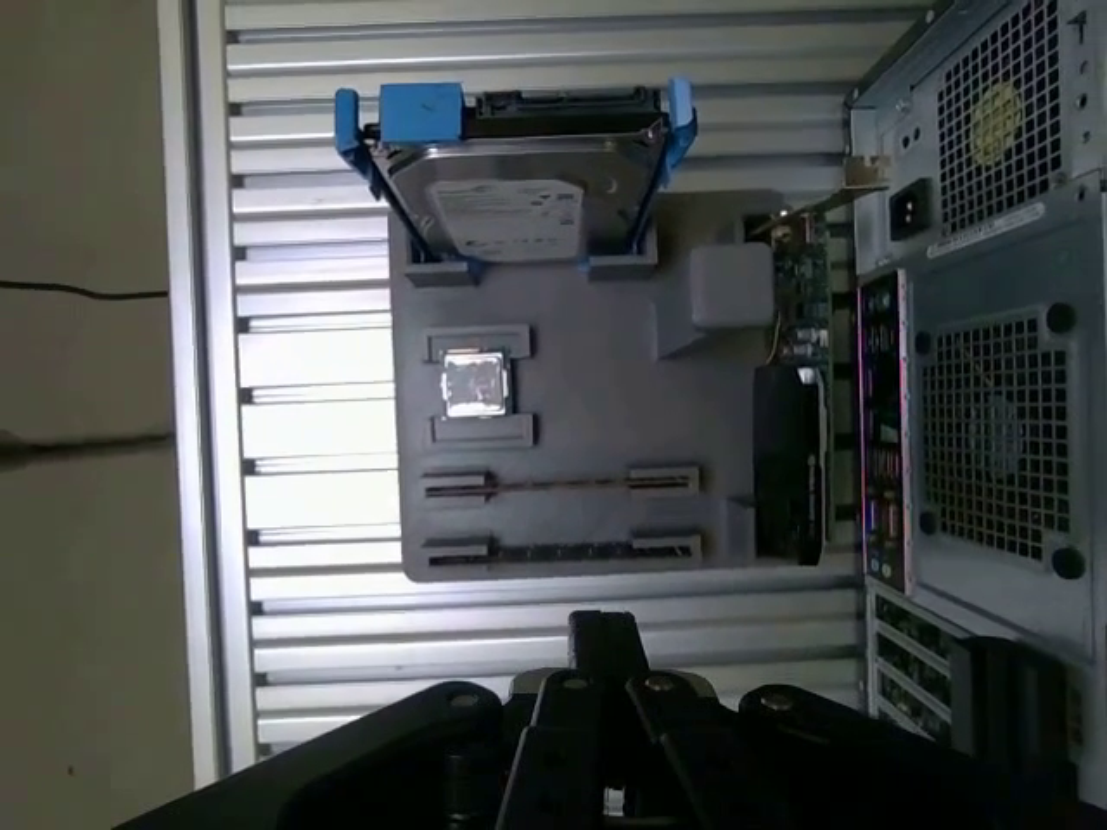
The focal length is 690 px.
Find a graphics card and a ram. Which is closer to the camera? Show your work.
Graphics card: at (787, 459), depth ≈ 31.3 cm
Ram: at (564, 549), depth ≈ 37.2 cm
Comparison: 31.3 < 37.2
Answer: graphics card
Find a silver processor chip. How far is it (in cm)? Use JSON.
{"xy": [473, 384], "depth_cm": 35.9}
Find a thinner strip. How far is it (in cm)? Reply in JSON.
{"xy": [564, 486], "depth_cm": 37.1}
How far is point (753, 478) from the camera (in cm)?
37.1
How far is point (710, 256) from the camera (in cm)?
23.4
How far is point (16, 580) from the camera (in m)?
1.201
